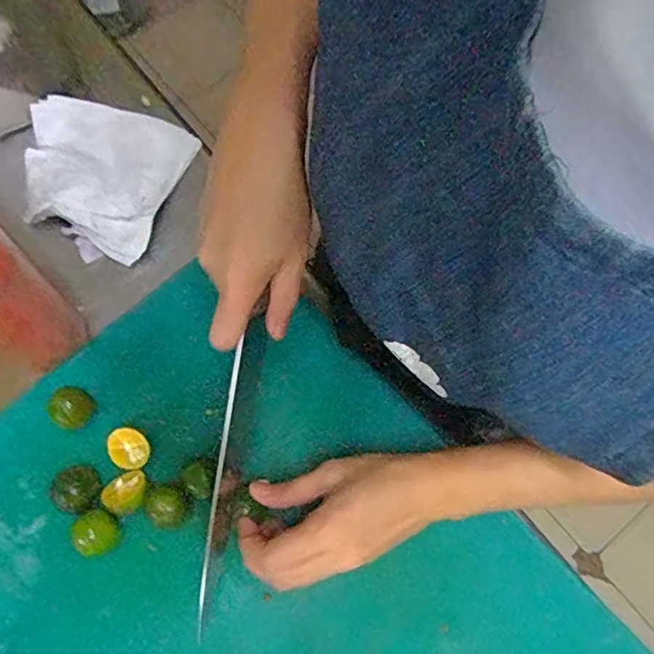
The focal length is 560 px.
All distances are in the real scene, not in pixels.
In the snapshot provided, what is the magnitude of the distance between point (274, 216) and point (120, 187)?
0.703ft

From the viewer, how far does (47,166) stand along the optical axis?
444 mm

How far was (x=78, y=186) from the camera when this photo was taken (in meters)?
0.434

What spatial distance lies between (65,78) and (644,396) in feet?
1.550

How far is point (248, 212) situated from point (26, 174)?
26.2 centimetres

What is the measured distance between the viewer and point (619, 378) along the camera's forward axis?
20.9cm

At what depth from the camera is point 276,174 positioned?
0.910ft

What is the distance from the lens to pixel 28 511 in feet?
1.177

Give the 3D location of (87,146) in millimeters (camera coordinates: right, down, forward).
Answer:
(-191, -144, 455)

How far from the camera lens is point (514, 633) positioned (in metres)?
0.349

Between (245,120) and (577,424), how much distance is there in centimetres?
20.8

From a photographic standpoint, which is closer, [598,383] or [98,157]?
[598,383]

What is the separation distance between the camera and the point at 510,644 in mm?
346

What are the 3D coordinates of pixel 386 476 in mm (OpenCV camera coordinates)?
(34, 86, 320)

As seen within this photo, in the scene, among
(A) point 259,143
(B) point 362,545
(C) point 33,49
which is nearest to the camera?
(A) point 259,143

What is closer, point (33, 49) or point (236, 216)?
point (236, 216)

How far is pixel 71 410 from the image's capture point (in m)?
0.367

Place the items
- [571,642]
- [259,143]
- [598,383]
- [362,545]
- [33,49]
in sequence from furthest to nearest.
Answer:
[33,49]
[571,642]
[362,545]
[259,143]
[598,383]

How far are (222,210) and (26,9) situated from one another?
26.4cm

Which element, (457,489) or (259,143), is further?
(457,489)

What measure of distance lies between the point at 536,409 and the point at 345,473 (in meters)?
0.123

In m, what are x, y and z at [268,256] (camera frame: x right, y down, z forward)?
(-0.030, -0.036, 0.287)

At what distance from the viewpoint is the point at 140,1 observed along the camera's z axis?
18.04 inches
